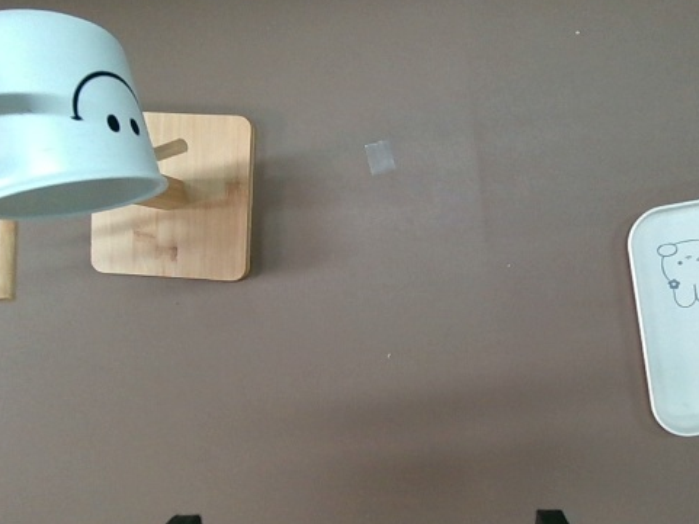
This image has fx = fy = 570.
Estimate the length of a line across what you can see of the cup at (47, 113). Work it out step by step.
Real span ≈ 11.0 cm
Opposite edges: (41, 12), (55, 216)
Apparent span = √((55 − 41)² + (216 − 12)²) = 204 px
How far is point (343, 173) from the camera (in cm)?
54.8
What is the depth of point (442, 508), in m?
0.56
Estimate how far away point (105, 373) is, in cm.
58.1
